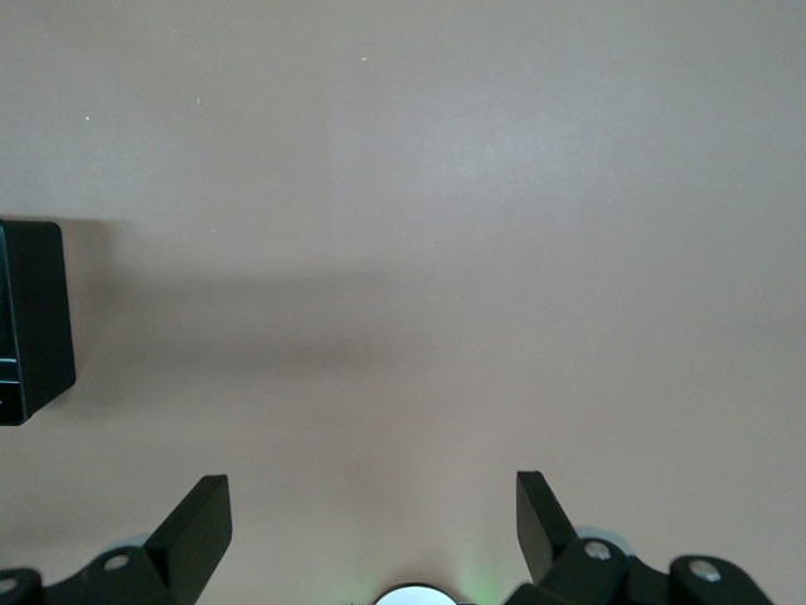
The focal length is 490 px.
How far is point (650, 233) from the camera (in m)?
0.613
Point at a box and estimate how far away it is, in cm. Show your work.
Pixel: (27, 315)
Edge pixels: (37, 222), (37, 411)
Apparent span = 411 - 222 = 189 px
Actual span ≈ 23.0 cm
Depth = focal length · actual span / apparent span = 490 · 23.0 / 189 = 59.6 cm
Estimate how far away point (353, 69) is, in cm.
58.2
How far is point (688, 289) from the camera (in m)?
0.626
